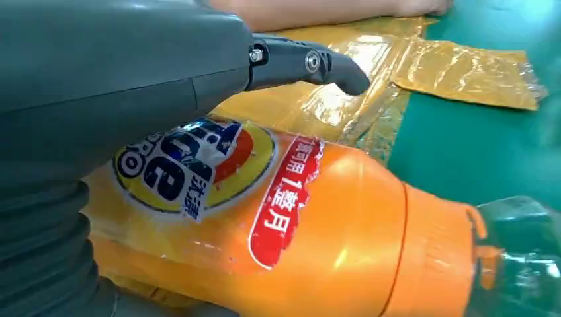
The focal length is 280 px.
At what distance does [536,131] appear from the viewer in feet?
0.505
